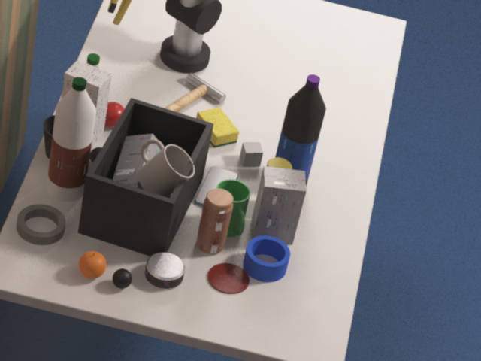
Is pixel 376,304 nearer the camera than the jar seen at 214,221 is? Answer: No.
depth of pixel 297,213 Answer: 3.7 meters.
Using depth, how far is the jar seen at 214,221 from the bottle seen at 302,126? Answer: 0.3 meters.
Estimate depth: the bottle seen at 302,126. Answer: 3.8 meters.
the depth at pixel 412,5? Answer: 5.9 meters.
